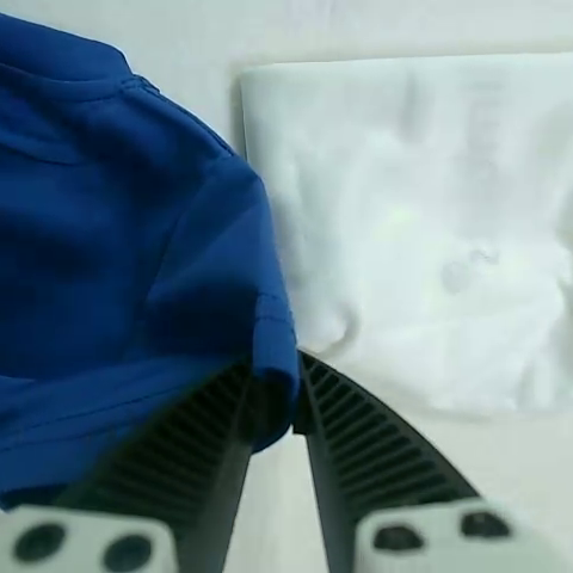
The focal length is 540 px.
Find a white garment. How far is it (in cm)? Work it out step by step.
Location: (463, 199)
Endpoints: (461, 58), (471, 411)
Span in the image = √((471 − 461)² + (411 − 58)²) = 353 px
Physical span ≈ 13.9 cm
Depth = focal length × physical span ÷ span in the image = 540 × 13.9 ÷ 353 = 21.3 cm
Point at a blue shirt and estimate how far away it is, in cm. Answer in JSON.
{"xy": [100, 267], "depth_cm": 18.9}
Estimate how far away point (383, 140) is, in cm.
20.5
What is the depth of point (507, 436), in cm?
23.8
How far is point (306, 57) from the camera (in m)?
0.216
